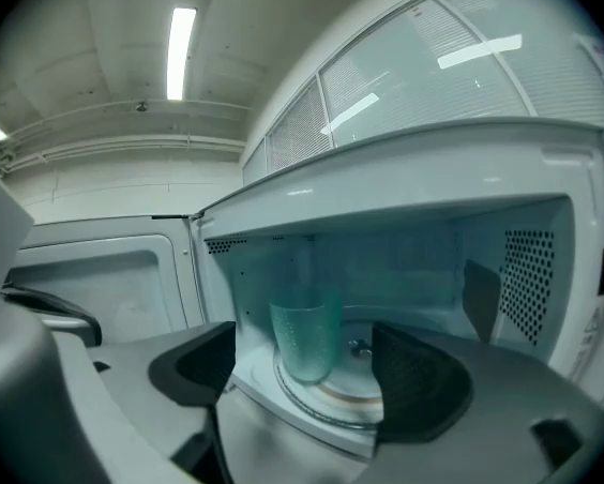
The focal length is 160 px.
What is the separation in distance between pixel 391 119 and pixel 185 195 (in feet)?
9.80

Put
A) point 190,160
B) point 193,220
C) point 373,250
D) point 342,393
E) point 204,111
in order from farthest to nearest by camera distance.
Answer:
point 190,160 → point 204,111 → point 373,250 → point 193,220 → point 342,393

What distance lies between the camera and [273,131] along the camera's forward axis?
1.74 meters

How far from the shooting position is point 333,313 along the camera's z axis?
14.8 centimetres

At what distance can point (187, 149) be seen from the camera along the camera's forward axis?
7.729 ft

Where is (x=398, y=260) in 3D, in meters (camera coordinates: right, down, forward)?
(0.192, 0.037, 0.292)

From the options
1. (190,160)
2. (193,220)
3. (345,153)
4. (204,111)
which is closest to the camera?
(345,153)

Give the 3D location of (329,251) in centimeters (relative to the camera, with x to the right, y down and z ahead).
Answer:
(6.3, 2.1, 36.7)

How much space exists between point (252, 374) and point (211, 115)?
135.95 inches

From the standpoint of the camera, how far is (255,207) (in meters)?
0.11

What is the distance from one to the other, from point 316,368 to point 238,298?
0.15 meters

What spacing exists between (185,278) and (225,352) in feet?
0.42

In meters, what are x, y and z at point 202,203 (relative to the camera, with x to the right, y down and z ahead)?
(-1.720, -0.670, 2.515)

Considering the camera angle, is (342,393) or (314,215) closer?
(314,215)

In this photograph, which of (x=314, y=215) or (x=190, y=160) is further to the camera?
(x=190, y=160)

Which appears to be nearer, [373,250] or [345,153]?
[345,153]

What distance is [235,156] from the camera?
2.86 metres

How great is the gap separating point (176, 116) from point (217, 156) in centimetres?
109.1

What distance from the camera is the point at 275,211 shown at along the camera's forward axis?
0.10m

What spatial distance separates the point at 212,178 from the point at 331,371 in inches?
127.79

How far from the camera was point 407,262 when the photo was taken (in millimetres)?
282

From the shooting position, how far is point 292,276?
332mm

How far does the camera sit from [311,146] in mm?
1223
